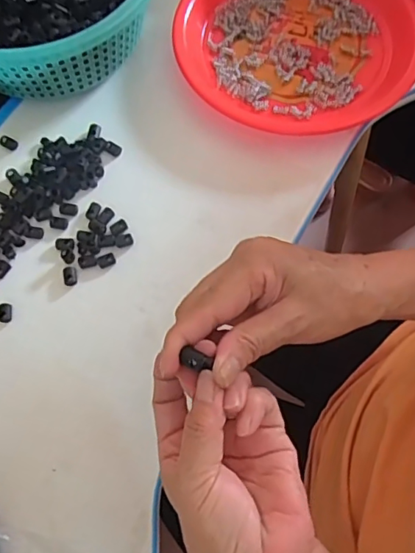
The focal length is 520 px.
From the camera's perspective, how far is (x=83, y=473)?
385 millimetres

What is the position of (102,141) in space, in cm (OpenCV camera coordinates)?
(-9.7, -12.5, 48.0)

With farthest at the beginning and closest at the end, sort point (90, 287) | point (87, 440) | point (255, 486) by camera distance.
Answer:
point (90, 287), point (87, 440), point (255, 486)

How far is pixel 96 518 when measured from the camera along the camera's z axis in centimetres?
37.4

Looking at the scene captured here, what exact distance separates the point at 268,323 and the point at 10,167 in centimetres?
32.4

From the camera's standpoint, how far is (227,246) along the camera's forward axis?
438 mm

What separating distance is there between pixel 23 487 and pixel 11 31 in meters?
0.41

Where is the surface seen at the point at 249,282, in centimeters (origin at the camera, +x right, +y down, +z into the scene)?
(2.1, 0.3, 26.9)

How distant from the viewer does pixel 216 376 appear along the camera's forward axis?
0.843 ft

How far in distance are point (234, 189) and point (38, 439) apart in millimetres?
263

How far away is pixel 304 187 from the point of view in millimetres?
460

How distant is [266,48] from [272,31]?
0.02 meters

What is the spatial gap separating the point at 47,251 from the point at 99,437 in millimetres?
164

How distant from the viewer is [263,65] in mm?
500

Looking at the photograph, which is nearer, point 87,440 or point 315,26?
point 87,440

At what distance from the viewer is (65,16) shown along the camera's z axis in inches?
19.03

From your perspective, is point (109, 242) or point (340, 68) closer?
point (109, 242)

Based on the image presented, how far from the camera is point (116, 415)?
15.66 inches

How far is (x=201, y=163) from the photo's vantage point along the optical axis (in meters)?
0.47

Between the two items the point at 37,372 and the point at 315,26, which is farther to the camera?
the point at 315,26

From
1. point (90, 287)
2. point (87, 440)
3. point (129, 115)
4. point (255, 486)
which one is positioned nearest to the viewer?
point (255, 486)

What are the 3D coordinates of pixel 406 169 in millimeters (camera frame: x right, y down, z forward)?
(377, -202, 988)

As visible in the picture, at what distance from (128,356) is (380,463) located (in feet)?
0.66
